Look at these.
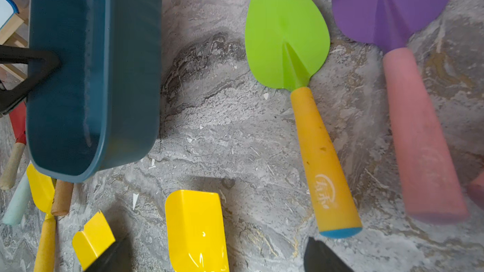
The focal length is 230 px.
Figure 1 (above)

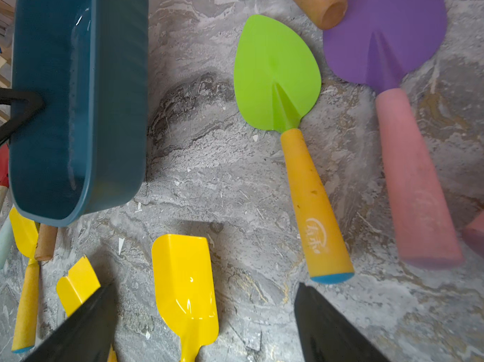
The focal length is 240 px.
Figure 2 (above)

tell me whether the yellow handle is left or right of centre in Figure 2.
right

